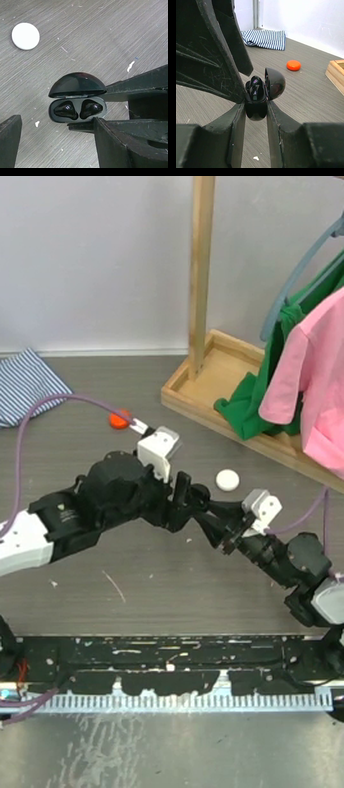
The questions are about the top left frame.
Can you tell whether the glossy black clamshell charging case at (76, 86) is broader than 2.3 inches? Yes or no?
no

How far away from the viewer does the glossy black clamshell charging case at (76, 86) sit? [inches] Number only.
5.4

